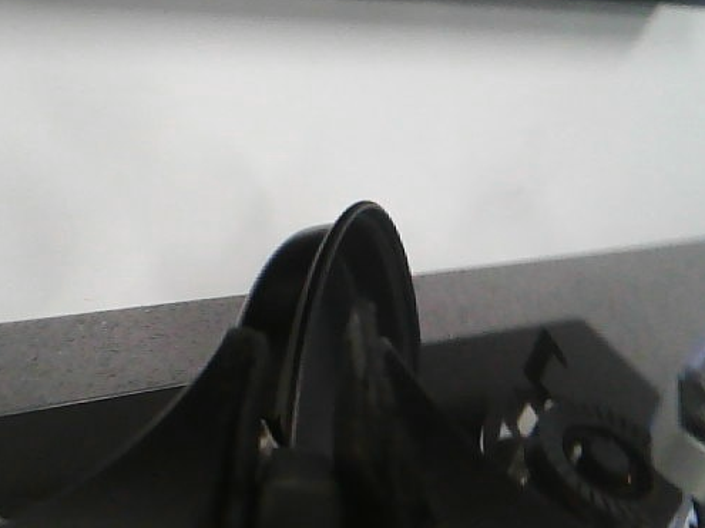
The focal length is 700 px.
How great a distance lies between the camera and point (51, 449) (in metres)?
0.472

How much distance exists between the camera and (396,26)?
55.5 centimetres

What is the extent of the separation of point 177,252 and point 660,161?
57.4cm

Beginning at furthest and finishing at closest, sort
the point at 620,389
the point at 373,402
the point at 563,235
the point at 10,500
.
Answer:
1. the point at 563,235
2. the point at 620,389
3. the point at 10,500
4. the point at 373,402

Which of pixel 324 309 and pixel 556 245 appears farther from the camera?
pixel 556 245

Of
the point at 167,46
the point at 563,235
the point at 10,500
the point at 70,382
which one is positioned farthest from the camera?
the point at 563,235

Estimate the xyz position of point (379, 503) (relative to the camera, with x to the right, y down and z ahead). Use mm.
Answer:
(3, 29, 88)

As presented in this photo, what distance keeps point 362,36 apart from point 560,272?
0.419 meters

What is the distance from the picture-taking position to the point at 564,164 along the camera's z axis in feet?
2.493

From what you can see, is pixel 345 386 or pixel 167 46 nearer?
pixel 345 386

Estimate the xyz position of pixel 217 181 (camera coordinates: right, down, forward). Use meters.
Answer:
(-0.111, -0.068, 0.565)

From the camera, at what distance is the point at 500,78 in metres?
0.642

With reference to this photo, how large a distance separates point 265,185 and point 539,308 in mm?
343

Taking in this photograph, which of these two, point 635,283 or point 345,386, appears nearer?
point 345,386

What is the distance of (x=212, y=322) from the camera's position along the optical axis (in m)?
0.619

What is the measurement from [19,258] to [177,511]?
0.520 m

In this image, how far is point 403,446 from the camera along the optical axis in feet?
0.276

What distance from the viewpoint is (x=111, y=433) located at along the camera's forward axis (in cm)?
49.5

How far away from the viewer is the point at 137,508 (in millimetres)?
65

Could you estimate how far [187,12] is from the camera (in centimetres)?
46.7

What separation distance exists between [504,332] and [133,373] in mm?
364

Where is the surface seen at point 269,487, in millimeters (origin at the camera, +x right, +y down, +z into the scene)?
(-11, 29, 94)

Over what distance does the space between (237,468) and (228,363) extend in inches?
0.97
